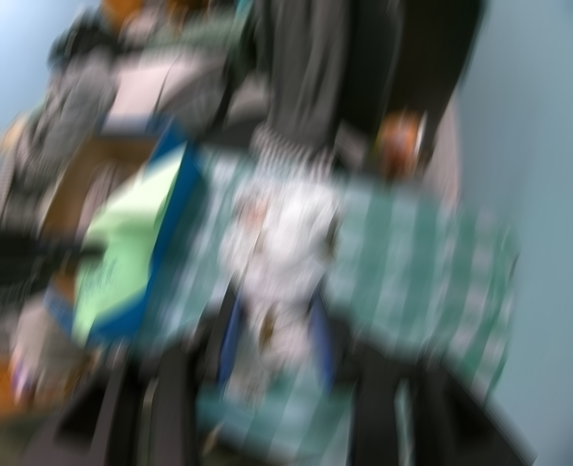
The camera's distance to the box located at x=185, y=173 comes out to 35.4 cm.
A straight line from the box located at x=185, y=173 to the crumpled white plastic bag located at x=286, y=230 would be 30.1 cm long.
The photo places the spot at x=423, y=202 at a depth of 32.5 cm.
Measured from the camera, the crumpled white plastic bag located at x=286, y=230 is 10.9 cm away.
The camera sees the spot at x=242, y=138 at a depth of 69.2 cm.
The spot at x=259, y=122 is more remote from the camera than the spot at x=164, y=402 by 65.9 cm.
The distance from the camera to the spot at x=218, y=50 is 124.1 cm.
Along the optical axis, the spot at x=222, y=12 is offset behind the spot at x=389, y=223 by 117.5 cm.
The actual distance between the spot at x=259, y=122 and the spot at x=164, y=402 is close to 75.9 cm.
